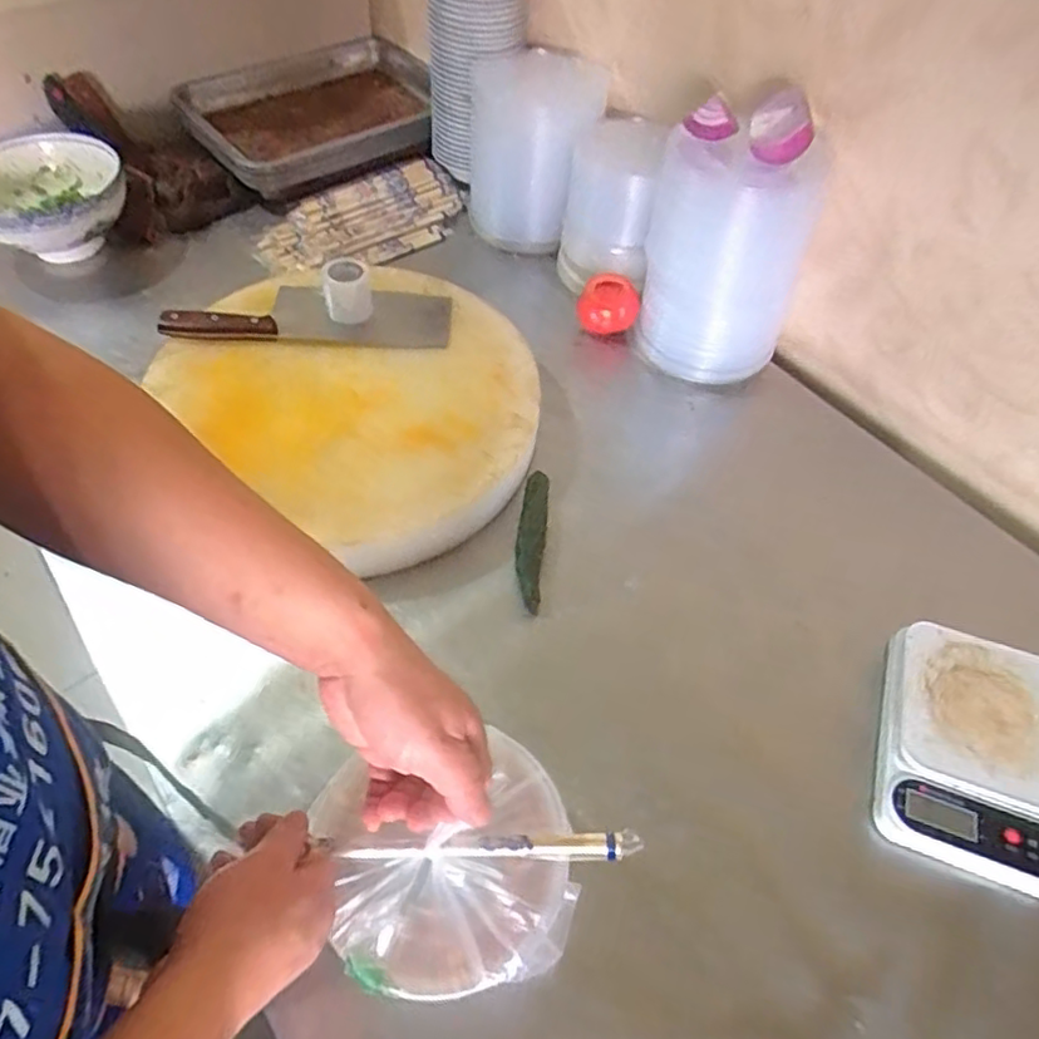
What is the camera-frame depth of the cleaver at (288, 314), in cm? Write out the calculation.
Edge pixels: (163, 310), (451, 325)
Real size across the view ≈ 32.8 cm
Apparent size = √((451 - 163)² + (325 - 310)²) = 288 px
Focal length ≈ 730 px
Depth = focal length × real size / apparent size = 730 × 32.8 / 288 = 83.1 cm
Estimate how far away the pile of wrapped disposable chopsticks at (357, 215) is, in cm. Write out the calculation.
Edge pixels: (259, 262), (459, 189)
Real size across the view ≈ 30.1 cm
Apparent size = √((459 - 259)² + (262 - 189)²) = 213 px
Depth = focal length × real size / apparent size = 730 × 30.1 / 213 = 103.2 cm
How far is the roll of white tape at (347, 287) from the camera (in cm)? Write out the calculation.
Edge pixels: (347, 257), (347, 325)
Real size across the view ≈ 7.6 cm
Apparent size = 325 - 257 = 68 px
Depth = focal length × real size / apparent size = 730 × 7.6 / 68 = 81.6 cm
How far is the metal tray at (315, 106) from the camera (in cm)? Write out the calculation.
Edge pixels: (185, 129), (428, 69)
Real size across the view ≈ 39.1 cm
Apparent size = √((428 - 185)² + (129 - 69)²) = 250 px
Depth = focal length × real size / apparent size = 730 × 39.1 / 250 = 114.2 cm
